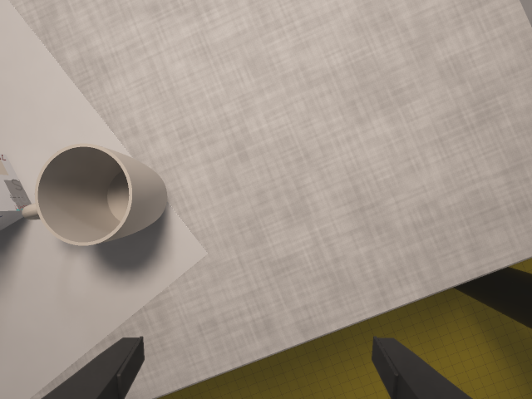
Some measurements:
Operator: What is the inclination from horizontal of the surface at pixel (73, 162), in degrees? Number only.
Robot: 88
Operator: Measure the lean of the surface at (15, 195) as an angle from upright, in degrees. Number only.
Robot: 0
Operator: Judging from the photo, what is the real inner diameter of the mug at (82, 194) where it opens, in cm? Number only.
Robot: 7
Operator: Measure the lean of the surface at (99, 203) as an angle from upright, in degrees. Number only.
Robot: 9
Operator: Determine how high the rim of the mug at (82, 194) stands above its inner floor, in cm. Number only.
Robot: 8
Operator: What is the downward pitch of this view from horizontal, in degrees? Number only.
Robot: 85
